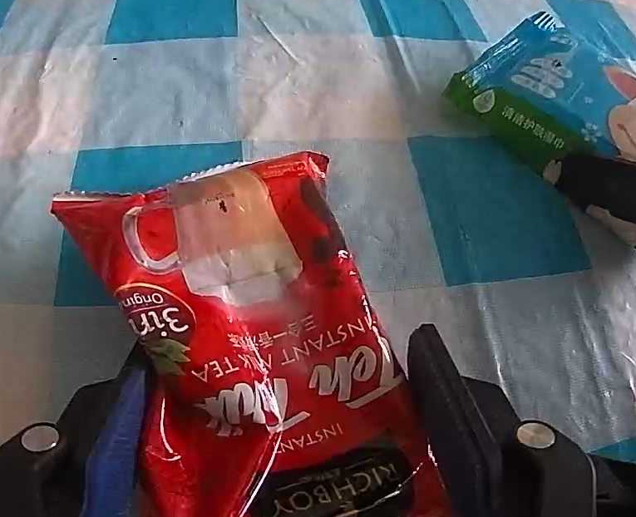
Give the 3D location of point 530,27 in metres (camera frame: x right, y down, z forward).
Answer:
(0.086, -0.090, 0.178)

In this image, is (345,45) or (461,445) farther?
(345,45)

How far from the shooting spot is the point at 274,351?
0.359ft

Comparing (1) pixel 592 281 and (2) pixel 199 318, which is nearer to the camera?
(2) pixel 199 318

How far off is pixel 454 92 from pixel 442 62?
26mm

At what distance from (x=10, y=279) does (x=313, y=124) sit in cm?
11.0

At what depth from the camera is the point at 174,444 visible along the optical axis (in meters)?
0.097

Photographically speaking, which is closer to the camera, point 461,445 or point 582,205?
point 461,445

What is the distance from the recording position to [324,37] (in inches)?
7.61

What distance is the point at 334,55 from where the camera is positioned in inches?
7.41

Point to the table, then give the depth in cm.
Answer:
(308,50), 18.8 cm

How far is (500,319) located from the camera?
141 millimetres

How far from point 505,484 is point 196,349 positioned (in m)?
0.065

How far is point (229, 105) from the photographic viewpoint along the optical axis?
0.170 m

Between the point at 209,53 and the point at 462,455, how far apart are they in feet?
0.540

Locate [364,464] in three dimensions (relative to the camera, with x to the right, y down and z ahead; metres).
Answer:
(0.010, 0.043, 0.101)

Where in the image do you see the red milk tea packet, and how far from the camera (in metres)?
(258, 341), 0.110 metres

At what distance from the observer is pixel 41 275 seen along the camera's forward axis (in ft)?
0.432

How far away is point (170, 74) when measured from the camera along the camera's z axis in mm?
175
